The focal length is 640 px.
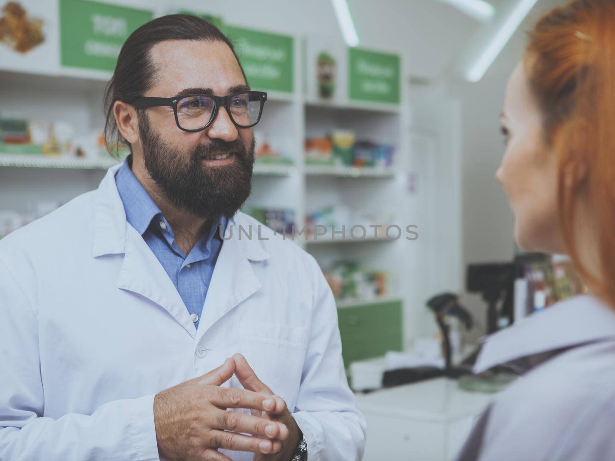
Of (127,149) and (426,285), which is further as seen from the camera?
(426,285)

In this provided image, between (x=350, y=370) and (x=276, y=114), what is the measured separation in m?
1.64

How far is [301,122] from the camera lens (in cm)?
393

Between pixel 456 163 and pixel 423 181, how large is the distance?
33cm

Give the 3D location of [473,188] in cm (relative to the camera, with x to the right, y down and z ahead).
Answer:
(161, -41, 616)

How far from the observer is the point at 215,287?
4.48 ft

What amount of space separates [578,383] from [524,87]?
339 mm

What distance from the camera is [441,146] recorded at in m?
5.05

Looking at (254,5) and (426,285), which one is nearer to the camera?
(254,5)

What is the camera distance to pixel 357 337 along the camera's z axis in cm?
425

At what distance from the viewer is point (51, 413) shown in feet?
4.05

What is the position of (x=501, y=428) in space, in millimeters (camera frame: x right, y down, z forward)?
(191, 195, 625)

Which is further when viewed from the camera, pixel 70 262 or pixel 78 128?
pixel 78 128

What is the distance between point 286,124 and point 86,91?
1.17 meters

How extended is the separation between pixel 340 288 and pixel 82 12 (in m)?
2.29

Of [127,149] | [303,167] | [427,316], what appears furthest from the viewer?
[427,316]

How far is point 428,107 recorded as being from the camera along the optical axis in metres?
5.08

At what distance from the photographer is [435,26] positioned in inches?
222

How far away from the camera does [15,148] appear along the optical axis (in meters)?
2.97

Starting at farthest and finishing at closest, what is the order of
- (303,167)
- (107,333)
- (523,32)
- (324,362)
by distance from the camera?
(303,167), (324,362), (107,333), (523,32)

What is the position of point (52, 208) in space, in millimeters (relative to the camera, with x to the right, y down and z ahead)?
(-1253, -108, 3150)

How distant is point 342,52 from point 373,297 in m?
1.67

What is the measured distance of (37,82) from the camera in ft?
10.9
